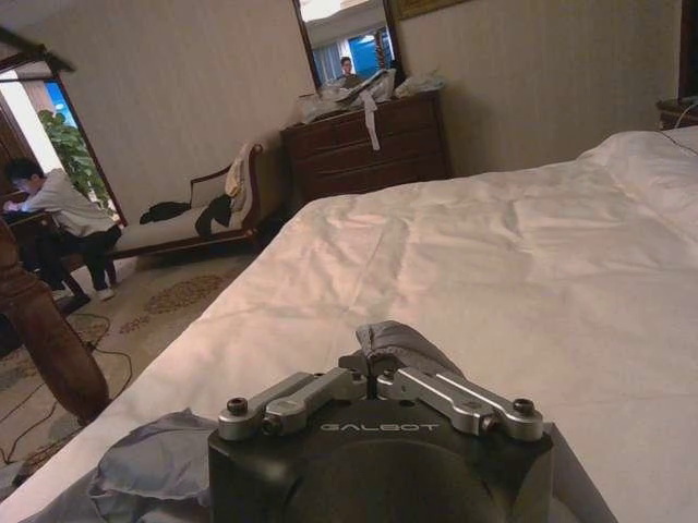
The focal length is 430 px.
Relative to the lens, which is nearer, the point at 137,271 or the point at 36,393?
the point at 36,393

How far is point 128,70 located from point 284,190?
5.954 feet

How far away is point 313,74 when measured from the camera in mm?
3398

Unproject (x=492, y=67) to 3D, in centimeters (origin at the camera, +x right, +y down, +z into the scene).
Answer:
(110.9, -148.4, 317.6)

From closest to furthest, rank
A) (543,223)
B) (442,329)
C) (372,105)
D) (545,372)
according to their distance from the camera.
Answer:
(545,372) → (442,329) → (543,223) → (372,105)

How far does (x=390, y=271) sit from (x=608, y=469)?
2.001 ft

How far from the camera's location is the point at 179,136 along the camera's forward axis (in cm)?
395.2

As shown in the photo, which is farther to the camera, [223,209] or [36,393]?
[223,209]

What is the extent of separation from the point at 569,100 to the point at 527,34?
1.905 ft

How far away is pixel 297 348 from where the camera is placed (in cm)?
76.7

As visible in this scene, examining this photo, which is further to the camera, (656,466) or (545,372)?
(545,372)

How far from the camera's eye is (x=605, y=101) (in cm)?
311.1

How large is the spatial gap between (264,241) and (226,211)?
0.38 meters

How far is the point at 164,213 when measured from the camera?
13.281ft

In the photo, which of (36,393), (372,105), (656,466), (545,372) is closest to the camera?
(656,466)

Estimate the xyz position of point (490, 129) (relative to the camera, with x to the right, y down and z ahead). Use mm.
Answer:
(1153, -1074, 3361)

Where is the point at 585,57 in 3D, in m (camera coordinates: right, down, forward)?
(1.723, -1.488, 3.025)

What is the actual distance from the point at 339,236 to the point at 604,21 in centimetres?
289.4

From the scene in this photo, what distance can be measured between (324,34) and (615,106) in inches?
88.28

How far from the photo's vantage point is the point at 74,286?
3.48 meters

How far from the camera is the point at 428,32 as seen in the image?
3.17 meters

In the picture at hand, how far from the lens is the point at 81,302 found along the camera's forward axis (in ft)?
11.46

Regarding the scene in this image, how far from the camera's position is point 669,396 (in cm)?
48.0
